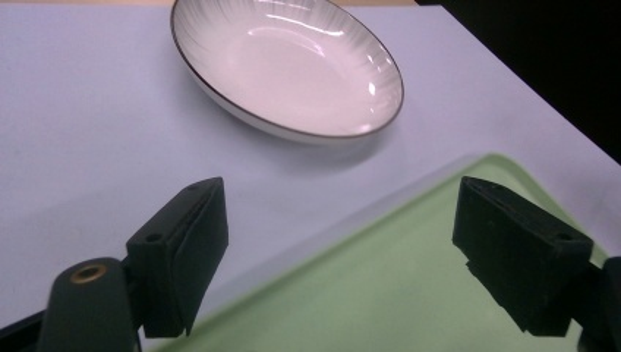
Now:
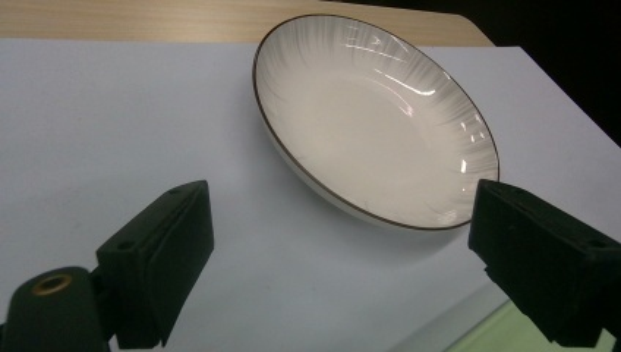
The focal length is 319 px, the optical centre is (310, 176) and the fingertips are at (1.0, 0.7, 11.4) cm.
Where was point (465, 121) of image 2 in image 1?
[371, 53]
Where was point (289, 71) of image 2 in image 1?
[210, 24]
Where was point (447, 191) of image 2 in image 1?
[360, 110]
